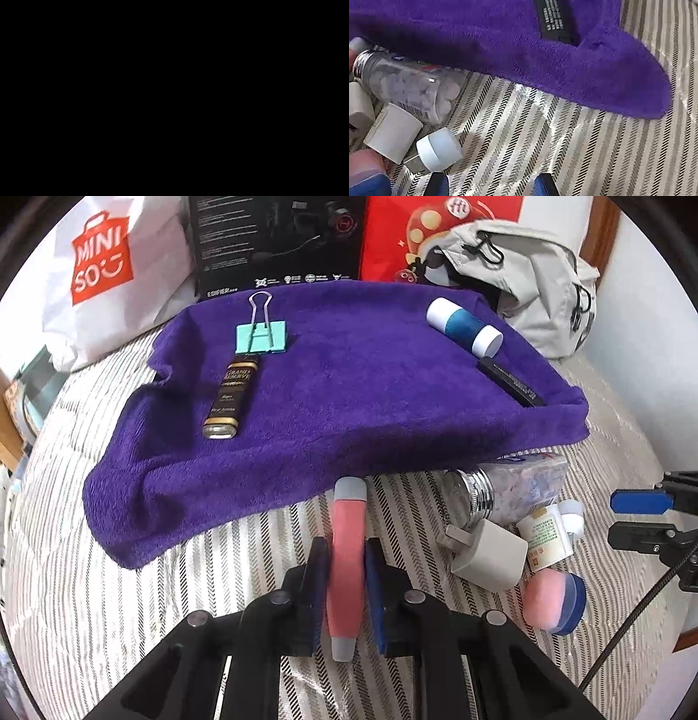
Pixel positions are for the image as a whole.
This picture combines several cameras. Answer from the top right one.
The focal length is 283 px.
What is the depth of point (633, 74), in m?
0.153
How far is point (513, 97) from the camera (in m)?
0.189
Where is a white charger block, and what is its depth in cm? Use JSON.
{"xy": [350, 109], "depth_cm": 17.7}
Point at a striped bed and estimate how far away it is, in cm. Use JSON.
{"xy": [692, 187], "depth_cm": 14.1}
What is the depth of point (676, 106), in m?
0.167
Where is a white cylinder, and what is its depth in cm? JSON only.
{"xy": [394, 138], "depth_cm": 16.5}
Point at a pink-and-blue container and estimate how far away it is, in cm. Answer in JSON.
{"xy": [362, 180], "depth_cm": 15.9}
